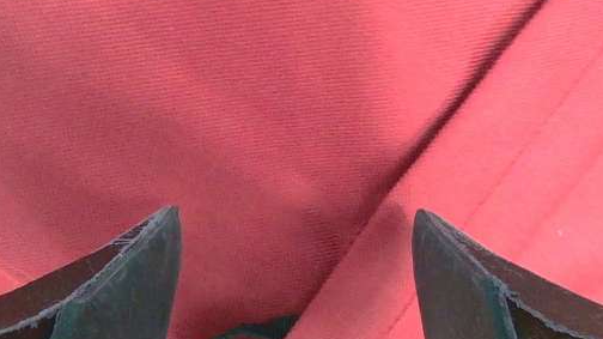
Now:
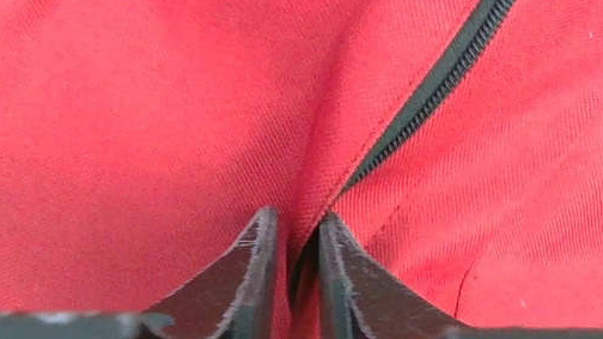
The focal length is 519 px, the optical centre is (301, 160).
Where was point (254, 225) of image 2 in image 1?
moved
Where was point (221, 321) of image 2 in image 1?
on the gripper
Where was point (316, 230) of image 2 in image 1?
moved
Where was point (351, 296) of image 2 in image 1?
on the gripper
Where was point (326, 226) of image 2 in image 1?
on the gripper
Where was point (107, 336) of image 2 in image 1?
on the gripper
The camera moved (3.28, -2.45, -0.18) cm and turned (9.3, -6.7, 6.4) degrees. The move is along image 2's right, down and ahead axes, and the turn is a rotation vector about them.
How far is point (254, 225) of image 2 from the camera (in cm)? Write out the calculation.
In image 1: it moved, so can't triangulate
Estimated depth ≈ 12.9 cm
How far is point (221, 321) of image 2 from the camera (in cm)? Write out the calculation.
In image 1: it moves with the camera, so can't triangulate
Estimated depth ≈ 7.3 cm
